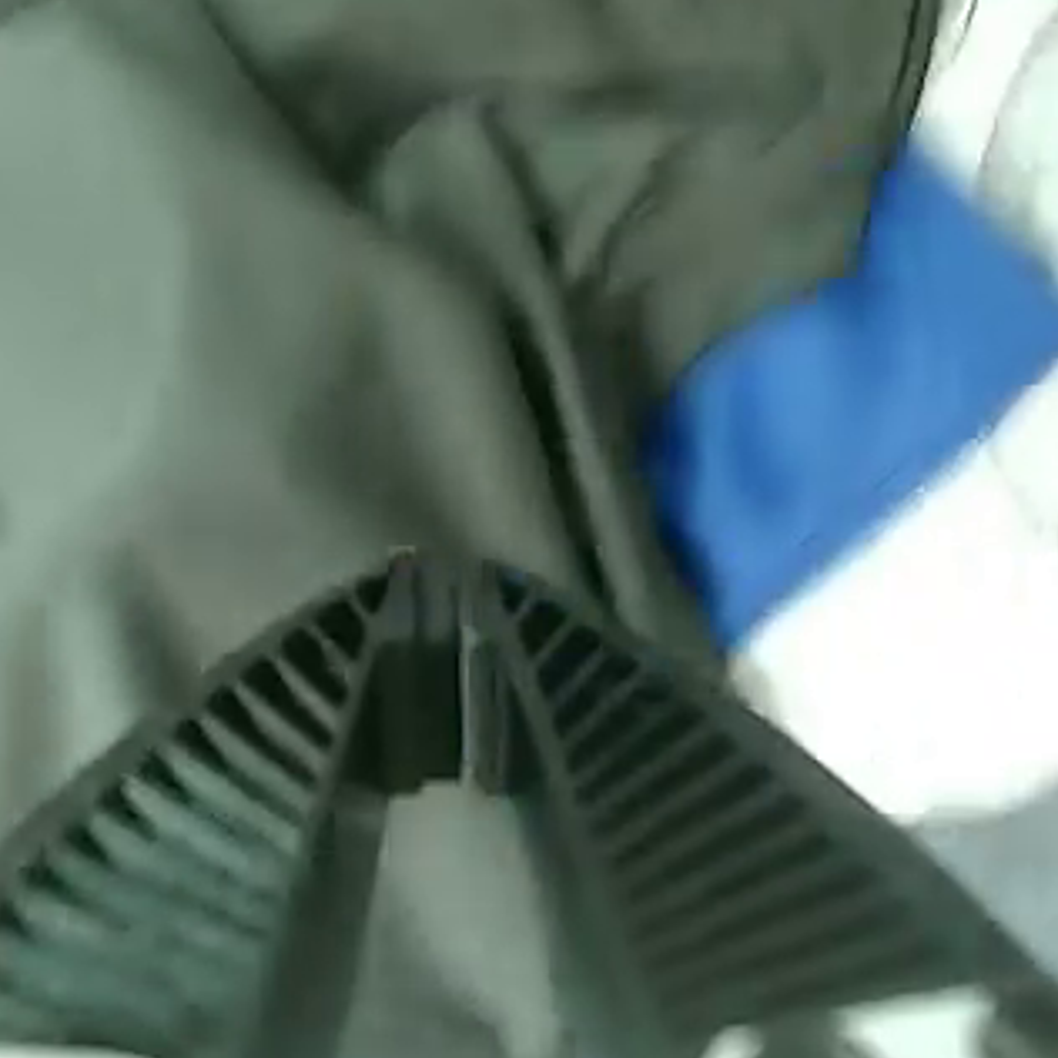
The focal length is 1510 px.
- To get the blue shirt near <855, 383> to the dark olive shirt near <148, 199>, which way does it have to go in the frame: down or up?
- up
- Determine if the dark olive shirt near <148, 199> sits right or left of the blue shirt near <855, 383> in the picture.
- left
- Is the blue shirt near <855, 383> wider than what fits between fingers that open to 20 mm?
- yep
